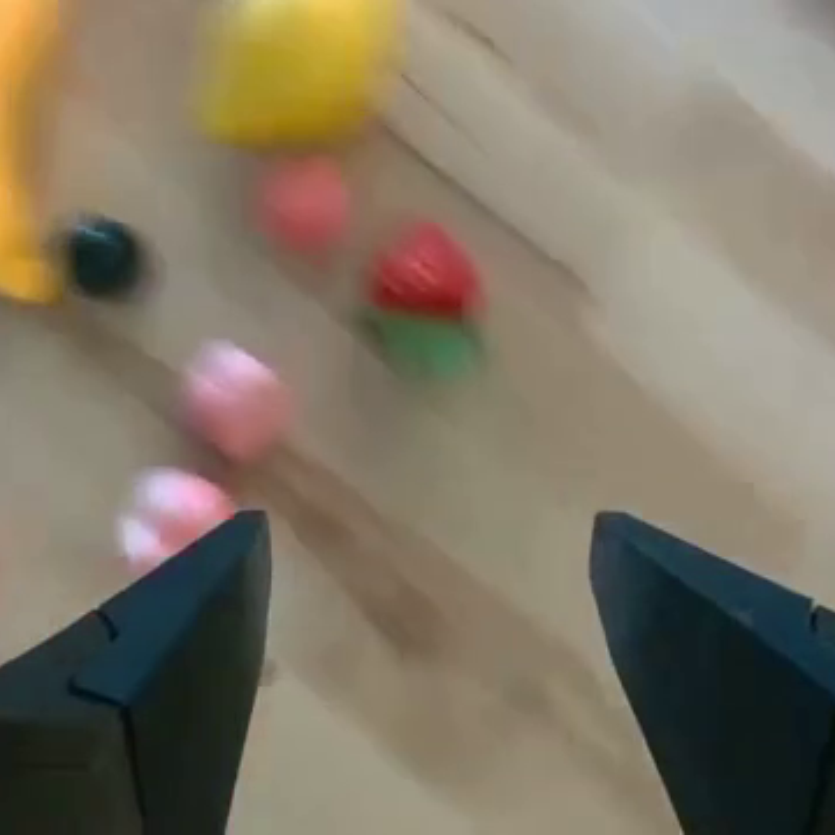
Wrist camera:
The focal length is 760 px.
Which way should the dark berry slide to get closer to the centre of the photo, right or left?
Right.
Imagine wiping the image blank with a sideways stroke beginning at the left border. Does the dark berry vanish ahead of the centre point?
Yes.
